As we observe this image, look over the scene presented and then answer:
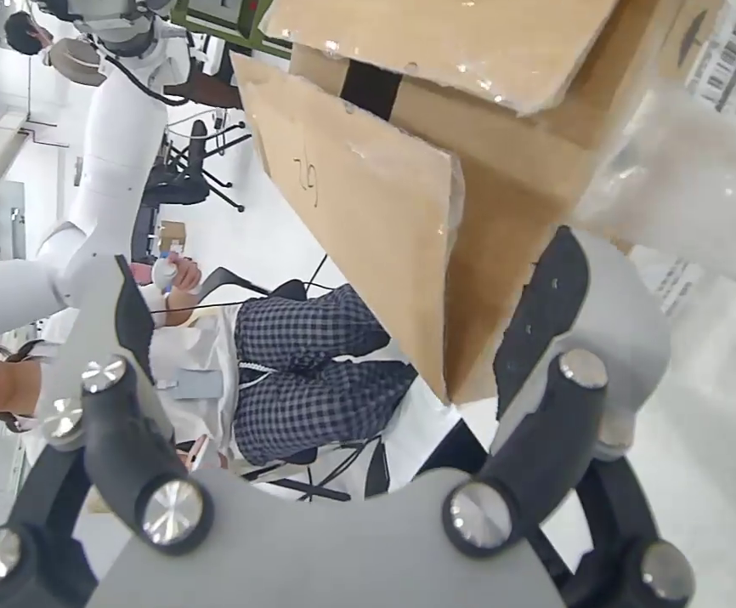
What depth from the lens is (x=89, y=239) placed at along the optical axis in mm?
516

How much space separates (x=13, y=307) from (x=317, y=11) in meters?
0.530

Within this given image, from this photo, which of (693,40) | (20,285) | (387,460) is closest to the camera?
(693,40)

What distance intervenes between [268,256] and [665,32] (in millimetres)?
2404

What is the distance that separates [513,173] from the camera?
0.500ft

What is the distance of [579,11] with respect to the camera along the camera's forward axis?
0.330ft

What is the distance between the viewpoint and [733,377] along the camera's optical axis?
22.6 centimetres

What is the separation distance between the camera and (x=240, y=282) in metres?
1.109

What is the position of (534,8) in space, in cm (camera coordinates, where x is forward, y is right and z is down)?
(11.1, 5.1, -8.9)

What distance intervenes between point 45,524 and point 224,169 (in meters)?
3.368

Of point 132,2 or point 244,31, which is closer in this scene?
point 132,2

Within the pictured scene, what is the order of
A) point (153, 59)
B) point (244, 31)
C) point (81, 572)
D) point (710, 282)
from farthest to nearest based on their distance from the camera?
point (244, 31), point (153, 59), point (710, 282), point (81, 572)

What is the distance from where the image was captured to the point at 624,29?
11.1cm

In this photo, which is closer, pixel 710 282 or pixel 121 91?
pixel 710 282

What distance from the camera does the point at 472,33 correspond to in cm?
12.8

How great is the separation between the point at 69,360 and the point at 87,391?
0.054 feet

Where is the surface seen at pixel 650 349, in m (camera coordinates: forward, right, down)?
(0.078, 0.052, 0.009)

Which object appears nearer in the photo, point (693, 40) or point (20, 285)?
point (693, 40)

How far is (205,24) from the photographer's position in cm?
145.1

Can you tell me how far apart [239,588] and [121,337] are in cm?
6.3

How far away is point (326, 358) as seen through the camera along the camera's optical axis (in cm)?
93.8

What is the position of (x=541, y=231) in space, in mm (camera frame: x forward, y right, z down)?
(147, 62, -26)
